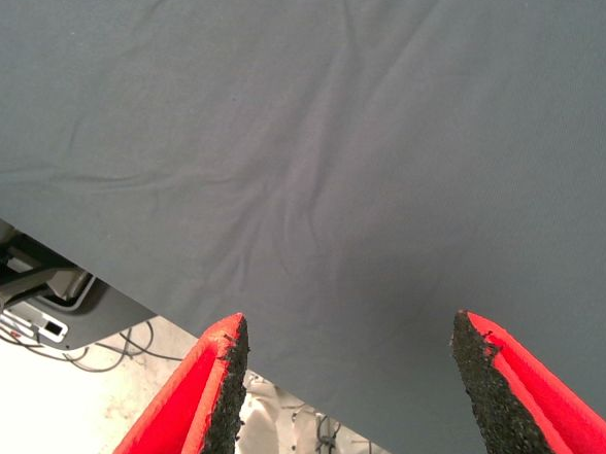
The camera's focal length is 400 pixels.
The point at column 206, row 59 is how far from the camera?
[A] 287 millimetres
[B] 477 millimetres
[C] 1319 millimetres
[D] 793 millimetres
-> [A]
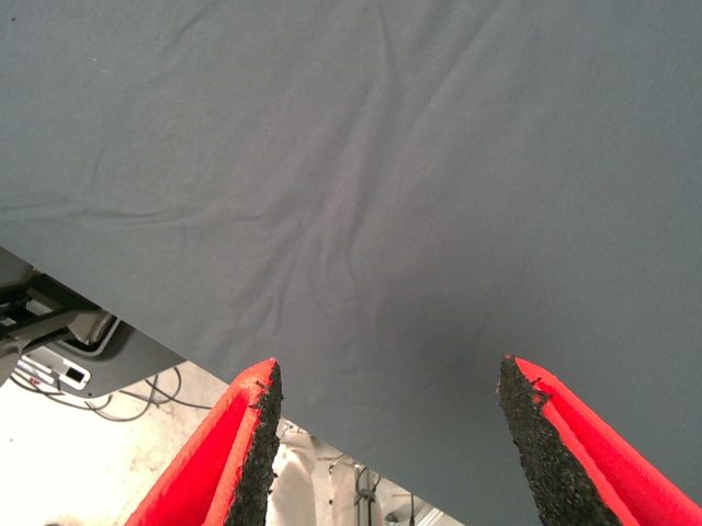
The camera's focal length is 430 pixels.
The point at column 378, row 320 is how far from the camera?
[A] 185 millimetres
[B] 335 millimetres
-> [B]
